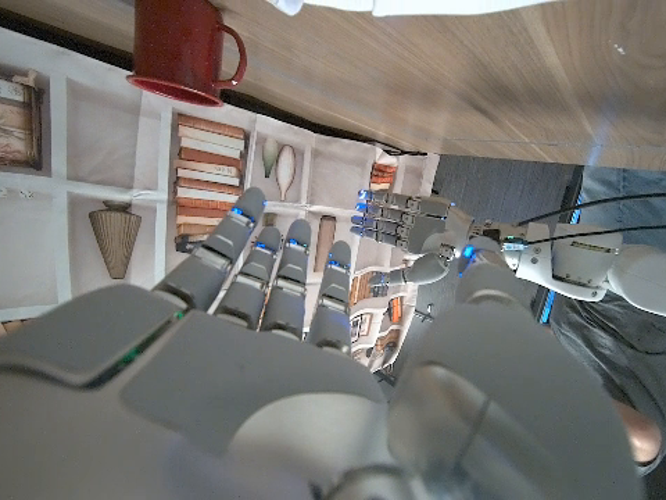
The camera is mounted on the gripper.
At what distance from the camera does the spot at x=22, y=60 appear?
44.8cm
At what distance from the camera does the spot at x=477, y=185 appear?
208.1cm
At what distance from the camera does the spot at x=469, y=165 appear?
212.3cm
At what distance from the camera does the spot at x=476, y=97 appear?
41.9cm
